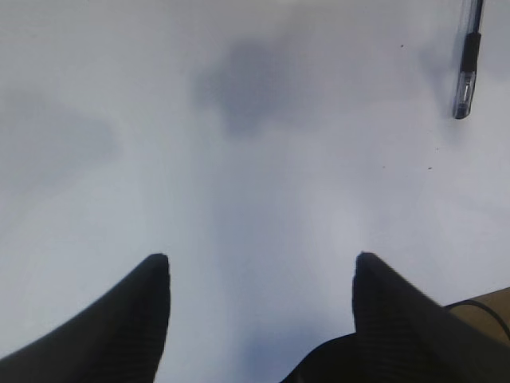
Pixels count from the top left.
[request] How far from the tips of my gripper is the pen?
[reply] 290 mm.
